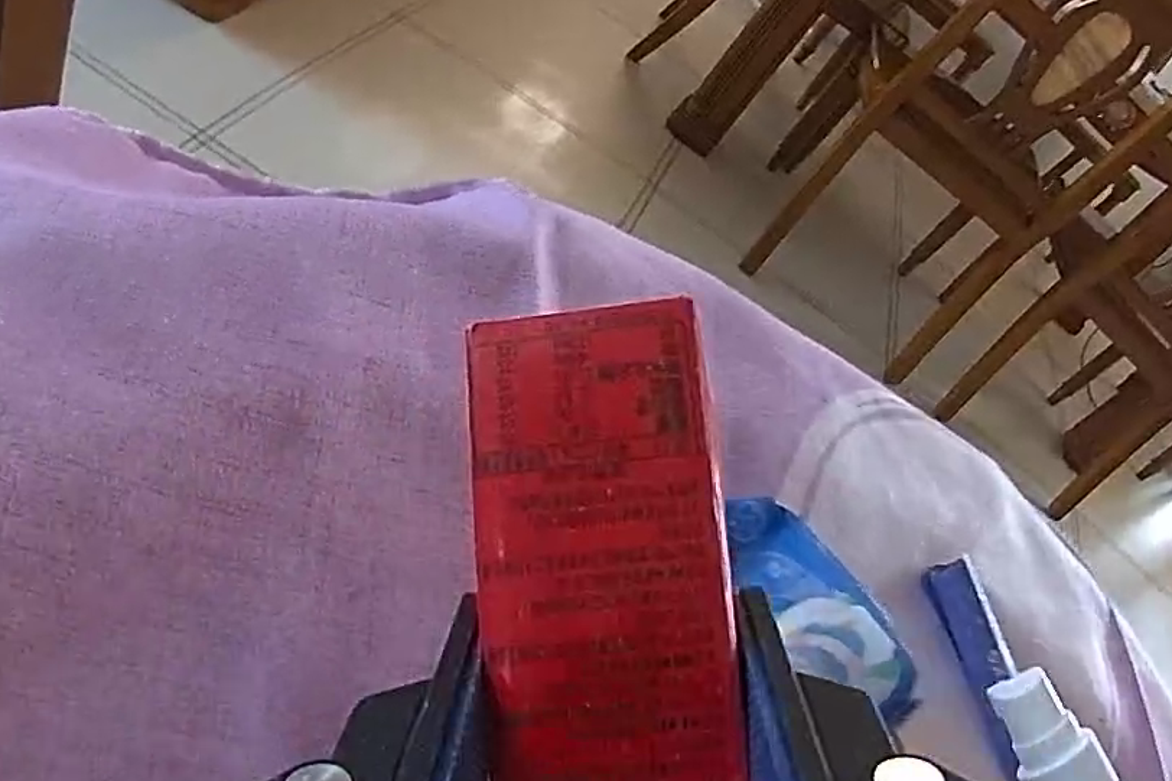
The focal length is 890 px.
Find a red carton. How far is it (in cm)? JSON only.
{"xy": [599, 503], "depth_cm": 10.6}
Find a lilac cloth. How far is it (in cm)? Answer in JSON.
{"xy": [54, 482], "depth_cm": 13.6}
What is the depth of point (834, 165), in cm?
158.0
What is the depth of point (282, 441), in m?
0.169
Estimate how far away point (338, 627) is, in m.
0.156
